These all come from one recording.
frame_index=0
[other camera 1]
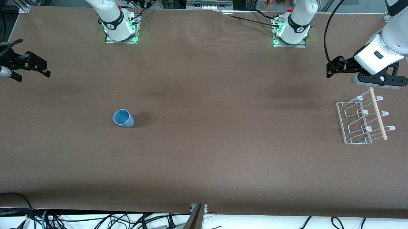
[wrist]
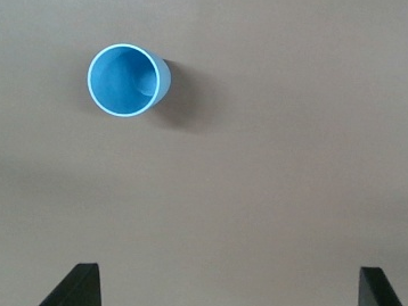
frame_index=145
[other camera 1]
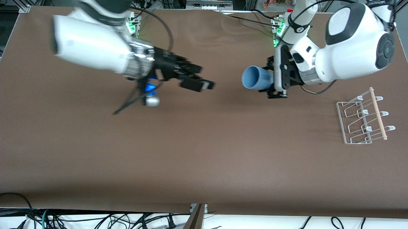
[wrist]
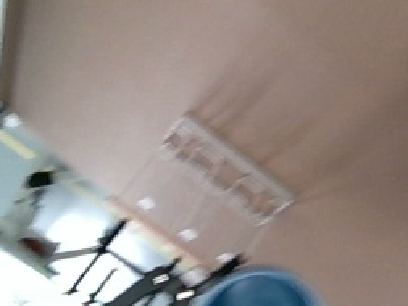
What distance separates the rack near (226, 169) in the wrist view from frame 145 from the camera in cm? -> 109.3cm
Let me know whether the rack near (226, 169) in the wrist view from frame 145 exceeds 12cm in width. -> yes
